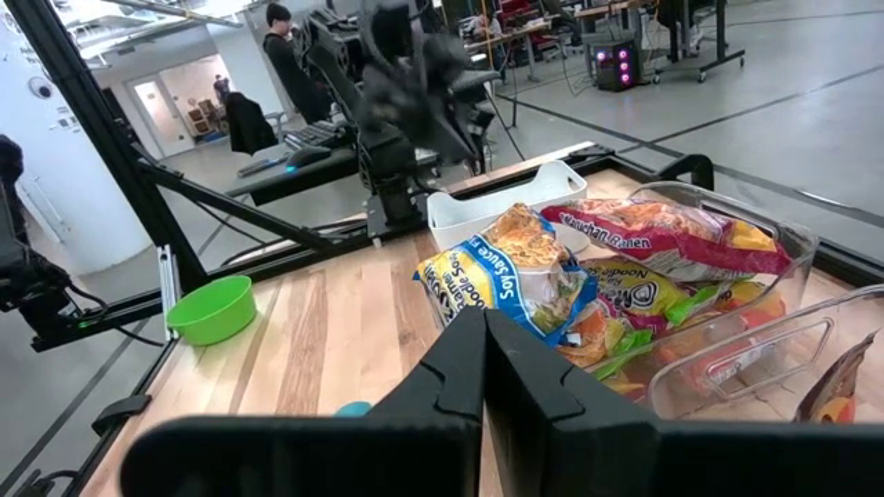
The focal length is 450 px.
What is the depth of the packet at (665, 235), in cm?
29.3
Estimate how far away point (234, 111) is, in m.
4.188
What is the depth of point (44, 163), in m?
3.432
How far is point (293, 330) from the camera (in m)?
0.579
